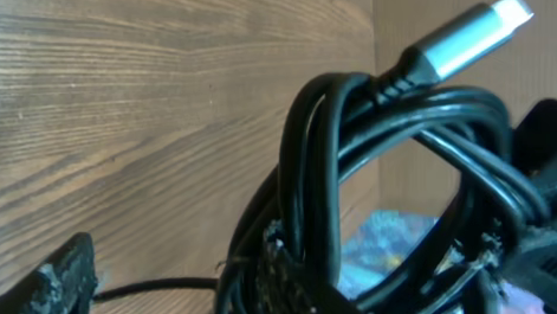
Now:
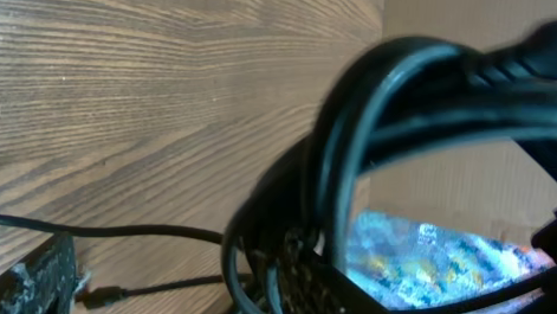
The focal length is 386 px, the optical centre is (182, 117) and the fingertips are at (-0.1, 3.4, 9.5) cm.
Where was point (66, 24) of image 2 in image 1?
[72, 39]
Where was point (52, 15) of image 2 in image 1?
[60, 32]
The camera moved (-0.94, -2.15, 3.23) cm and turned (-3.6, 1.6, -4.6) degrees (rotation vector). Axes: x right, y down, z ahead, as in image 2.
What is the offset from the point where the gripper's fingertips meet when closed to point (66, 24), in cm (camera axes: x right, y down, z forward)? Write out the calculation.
Match in image 1: (72, 39)
Lens distortion: small
With the camera's turn undone = (72, 39) rotated by (3.6, -1.6, 4.6) degrees = (66, 3)
Parallax in y = 3 - 24 = -21 px
Pixels from centre = 3 - 117 = -114 px
Depth = (focal length · move down - pixels from centre · move ahead) / parallax = (386 · (-2.15) - (-114) · 3.23) / (-21) = (-829.9 - (-368.22)) / (-21) = -461.68 / (-21) = 22.0 cm
Right of the camera = (x - centre x) · depth / focal length = (66 - 182) · 22.0 / 386 = -6.6 cm
Down from the camera = (y - centre y) · depth / focal length = (24 - 117) · 22.0 / 386 = -5.3 cm
From the fingertips = (right, down, depth) - fingertips = (-6.6, -5.3, 22.0) - (-0.1, 3.4, 9.5) = (-6.5, -8.7, 12.5) cm
Between the fingers? no
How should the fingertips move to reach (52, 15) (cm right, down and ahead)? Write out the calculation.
Match in image 1: (60, 32)
Lens distortion: small
With the camera's turn undone = (60, 32) rotated by (3.6, -1.6, 4.6) degrees = (54, -5)
Parallax in y = -5 - 15 = -20 px
Pixels from centre = -5 - 117 = -122 px
Depth = (focal length · move down - pixels from centre · move ahead) / parallax = (386 · (-2.15) - (-122) · 3.23) / (-20) = (-829.9 - (-394.06)) / (-20) = -435.84 / (-20) = 21.8 cm
Right of the camera = (x - centre x) · depth / focal length = (52 - 182) · 21.8 / 386 = -7.3 cm
Down from the camera = (y - centre y) · depth / focal length = (15 - 117) · 21.8 / 386 = -5.8 cm
From the fingertips = (right, down, depth) - fingertips = (-7.3, -5.8, 21.8) - (-0.1, 3.4, 9.5) = (-7.2, -9.2, 12.3) cm
Between the fingers? no
